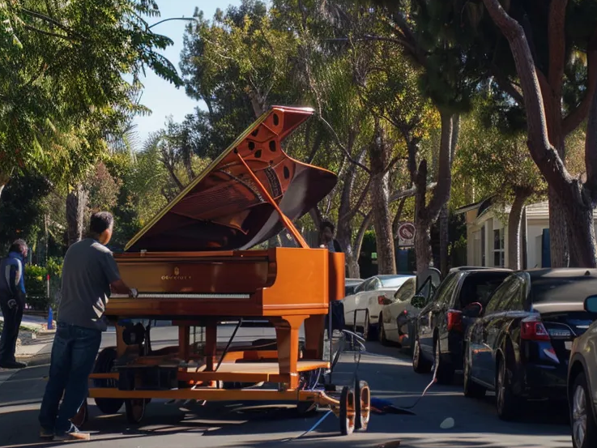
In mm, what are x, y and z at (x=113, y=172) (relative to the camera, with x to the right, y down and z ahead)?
(-5135, -1441, 33283)

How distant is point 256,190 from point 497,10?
25.0ft

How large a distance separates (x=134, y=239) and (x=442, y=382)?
18.4ft

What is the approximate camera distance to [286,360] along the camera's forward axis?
10.2m

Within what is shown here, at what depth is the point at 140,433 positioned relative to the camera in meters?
10.7

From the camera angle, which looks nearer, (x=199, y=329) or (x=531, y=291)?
(x=531, y=291)

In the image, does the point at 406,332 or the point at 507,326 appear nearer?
the point at 507,326

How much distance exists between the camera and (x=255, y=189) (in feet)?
37.5

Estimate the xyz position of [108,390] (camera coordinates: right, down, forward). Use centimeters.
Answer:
(-169, 147, 1061)

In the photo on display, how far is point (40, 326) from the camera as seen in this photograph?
103 feet

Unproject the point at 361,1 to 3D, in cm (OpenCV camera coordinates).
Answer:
(109, -388, 2107)

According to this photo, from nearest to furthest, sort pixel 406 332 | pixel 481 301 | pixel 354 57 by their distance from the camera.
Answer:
pixel 481 301, pixel 406 332, pixel 354 57

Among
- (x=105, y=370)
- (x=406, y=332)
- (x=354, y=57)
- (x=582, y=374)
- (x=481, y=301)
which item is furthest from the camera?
(x=354, y=57)

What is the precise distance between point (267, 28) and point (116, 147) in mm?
6941

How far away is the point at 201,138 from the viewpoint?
161 feet

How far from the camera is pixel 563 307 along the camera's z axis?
11692 millimetres

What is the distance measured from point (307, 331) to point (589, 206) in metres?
8.03

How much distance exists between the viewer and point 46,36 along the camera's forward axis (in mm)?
16677

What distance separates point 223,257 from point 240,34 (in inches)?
1215

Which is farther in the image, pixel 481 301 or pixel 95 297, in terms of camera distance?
pixel 481 301

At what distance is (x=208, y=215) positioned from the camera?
12.0 meters

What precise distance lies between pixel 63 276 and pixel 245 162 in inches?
79.4

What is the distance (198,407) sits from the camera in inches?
492
